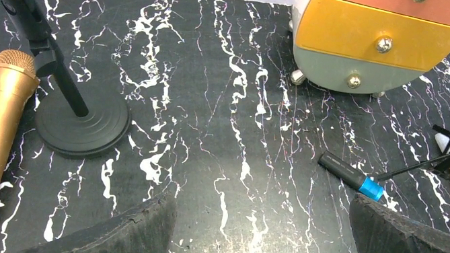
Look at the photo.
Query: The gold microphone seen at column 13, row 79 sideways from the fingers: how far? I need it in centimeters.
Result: Left: 30.3 centimeters.
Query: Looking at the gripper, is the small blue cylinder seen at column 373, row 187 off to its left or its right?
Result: Right.
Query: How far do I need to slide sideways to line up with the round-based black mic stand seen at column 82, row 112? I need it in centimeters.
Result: Left: 22.7 centimeters.
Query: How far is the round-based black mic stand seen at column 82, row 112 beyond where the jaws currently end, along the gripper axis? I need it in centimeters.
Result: Approx. 19.6 centimeters.
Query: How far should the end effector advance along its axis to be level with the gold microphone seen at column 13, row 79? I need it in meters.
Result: Approx. 0.216 meters.
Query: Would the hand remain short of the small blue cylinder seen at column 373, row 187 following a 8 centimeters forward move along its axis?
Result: Yes.
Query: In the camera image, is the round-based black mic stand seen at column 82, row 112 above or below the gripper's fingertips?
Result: Above.
